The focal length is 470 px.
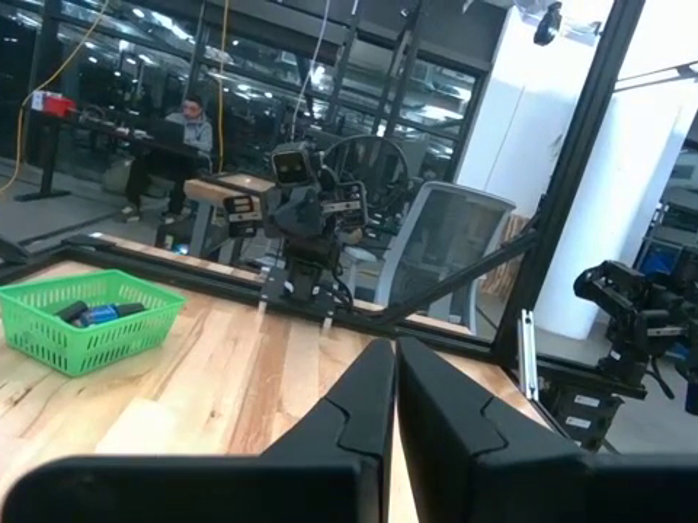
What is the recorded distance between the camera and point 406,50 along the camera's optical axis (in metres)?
3.71

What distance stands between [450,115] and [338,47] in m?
1.06

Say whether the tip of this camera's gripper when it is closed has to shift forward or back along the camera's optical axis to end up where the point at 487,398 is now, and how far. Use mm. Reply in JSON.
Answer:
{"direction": "back", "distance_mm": 37}

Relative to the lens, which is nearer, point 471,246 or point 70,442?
point 70,442

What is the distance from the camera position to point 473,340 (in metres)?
0.84

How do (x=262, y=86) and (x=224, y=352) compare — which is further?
(x=262, y=86)

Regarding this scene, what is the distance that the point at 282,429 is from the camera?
1.499 ft

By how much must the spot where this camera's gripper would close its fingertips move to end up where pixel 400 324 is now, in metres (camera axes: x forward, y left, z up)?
(0.705, -0.078, -0.090)

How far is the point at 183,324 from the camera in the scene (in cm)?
62.0

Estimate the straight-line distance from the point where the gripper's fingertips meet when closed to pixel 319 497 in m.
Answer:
0.08

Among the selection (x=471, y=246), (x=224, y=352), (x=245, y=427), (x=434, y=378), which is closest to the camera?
(x=434, y=378)

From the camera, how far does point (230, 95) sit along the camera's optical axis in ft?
12.23

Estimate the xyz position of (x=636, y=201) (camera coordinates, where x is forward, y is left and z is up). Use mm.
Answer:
(3550, -2197, 460)

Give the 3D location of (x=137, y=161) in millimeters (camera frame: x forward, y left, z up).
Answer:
(3781, 1694, 796)

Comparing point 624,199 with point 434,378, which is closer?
point 434,378

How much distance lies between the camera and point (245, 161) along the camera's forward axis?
376.7cm

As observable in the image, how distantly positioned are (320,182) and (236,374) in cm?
27.3

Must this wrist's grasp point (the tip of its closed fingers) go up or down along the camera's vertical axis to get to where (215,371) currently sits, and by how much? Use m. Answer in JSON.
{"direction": "down", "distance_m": 0.103}

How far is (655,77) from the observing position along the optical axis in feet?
11.27

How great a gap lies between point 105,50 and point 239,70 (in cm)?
105.0

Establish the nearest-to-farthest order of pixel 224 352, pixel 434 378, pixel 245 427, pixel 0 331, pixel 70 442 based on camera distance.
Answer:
1. pixel 434 378
2. pixel 70 442
3. pixel 245 427
4. pixel 0 331
5. pixel 224 352

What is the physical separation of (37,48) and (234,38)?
1583 millimetres

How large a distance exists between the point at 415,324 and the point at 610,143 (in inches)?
136.16

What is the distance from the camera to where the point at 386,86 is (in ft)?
12.13

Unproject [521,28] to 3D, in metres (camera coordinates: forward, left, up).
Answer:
(3.736, -1.377, 1.864)

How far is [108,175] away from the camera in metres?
4.00

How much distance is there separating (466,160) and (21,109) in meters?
3.60
